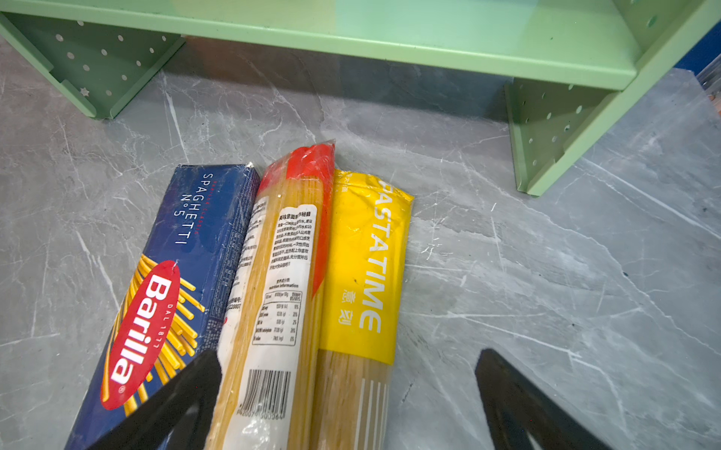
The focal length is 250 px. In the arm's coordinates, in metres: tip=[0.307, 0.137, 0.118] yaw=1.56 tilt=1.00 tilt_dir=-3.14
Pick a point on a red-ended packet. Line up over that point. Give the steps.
Red-ended packet: pixel (271, 329)
Going straight down, the gripper lands at: (351, 367)
Gap right in the image ≈ -0.047 m
Gap up in the image ≈ 0.018 m
Image right, in the arm's axes = (cos(yaw), sin(yaw)) = (cos(1.56), sin(1.56)) = (0.011, 1.000)
Image up, in the arm's axes = (-sin(yaw), cos(yaw)) = (-1.000, 0.011)
Move = gap right × image right + gap up × image up = -0.047 × (0.011, 1.000) + 0.018 × (-1.000, 0.011) = (-0.019, -0.047) m
Target = tip + move = (0.307, 0.137) + (-0.019, -0.047) = (0.288, 0.090) m
Distance to move = √((-0.019)² + (-0.047)²) = 0.051 m
Lined up already (within 0.02 m)? 0.051 ≥ 0.02, so no
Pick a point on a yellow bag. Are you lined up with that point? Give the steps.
Yellow bag: pixel (371, 208)
Going straight down, the gripper lands at: (351, 367)
Gap right in the image ≈ 0.019 m
Gap up in the image ≈ 0.112 m
Image right, in the arm's axes = (cos(yaw), sin(yaw)) = (cos(1.56), sin(1.56)) = (0.011, 1.000)
Image up, in the arm's axes = (-sin(yaw), cos(yaw)) = (-1.000, 0.011)
Move = gap right × image right + gap up × image up = 0.019 × (0.011, 1.000) + 0.112 × (-1.000, 0.011) = (-0.112, 0.020) m
Target = tip + move = (0.307, 0.137) + (-0.112, 0.020) = (0.195, 0.157) m
Distance to move = √((-0.112)² + 0.020²) = 0.114 m
Lined up (within 0.02 m)? 0.114 ≥ 0.02, so no
